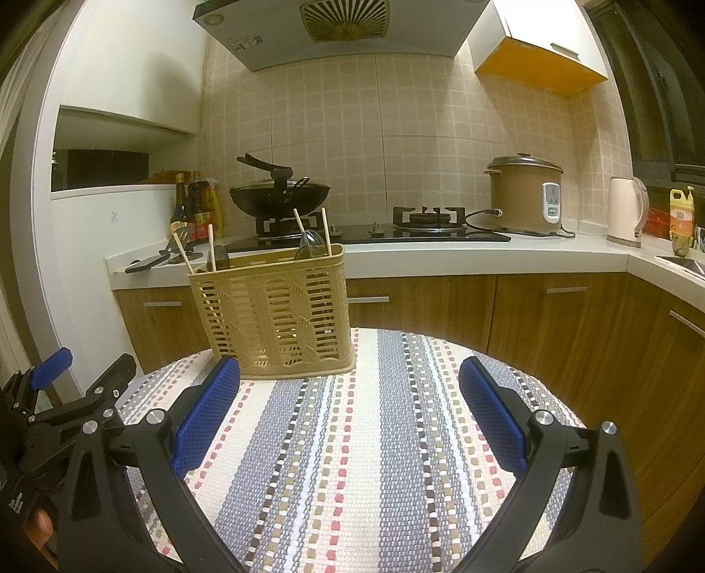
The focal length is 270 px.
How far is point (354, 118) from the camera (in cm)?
92.4
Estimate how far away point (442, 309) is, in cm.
52.6
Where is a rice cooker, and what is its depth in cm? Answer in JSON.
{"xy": [525, 186], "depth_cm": 64.1}
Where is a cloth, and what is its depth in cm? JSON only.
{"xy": [370, 468], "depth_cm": 18.8}
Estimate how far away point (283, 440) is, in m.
0.224
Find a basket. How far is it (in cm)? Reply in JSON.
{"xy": [272, 311], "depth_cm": 29.1}
